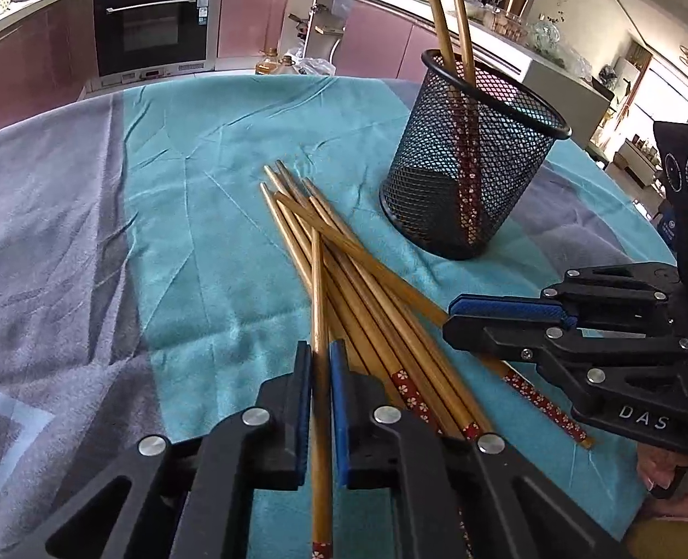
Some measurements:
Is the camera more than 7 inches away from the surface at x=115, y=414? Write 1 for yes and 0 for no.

0

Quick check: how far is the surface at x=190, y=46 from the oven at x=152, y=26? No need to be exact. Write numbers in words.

Twelve inches

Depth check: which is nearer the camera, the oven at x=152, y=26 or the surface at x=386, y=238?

The surface at x=386, y=238

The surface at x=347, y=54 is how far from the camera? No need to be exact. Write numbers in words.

Forty-six inches

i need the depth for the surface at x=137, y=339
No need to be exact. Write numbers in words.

Five inches

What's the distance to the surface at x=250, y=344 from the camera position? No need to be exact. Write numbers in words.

Five inches

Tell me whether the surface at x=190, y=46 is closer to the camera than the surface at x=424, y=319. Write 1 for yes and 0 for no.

0

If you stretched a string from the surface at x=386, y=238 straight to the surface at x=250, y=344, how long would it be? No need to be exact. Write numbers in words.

Four inches

